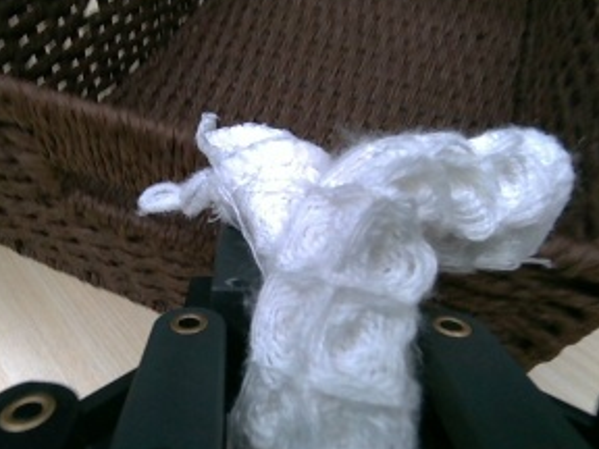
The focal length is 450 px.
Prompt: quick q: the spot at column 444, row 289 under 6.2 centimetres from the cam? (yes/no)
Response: No

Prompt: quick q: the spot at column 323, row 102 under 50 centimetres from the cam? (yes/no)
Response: Yes

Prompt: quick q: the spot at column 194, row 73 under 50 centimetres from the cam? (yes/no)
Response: Yes

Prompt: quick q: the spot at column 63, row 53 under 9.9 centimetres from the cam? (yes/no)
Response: No

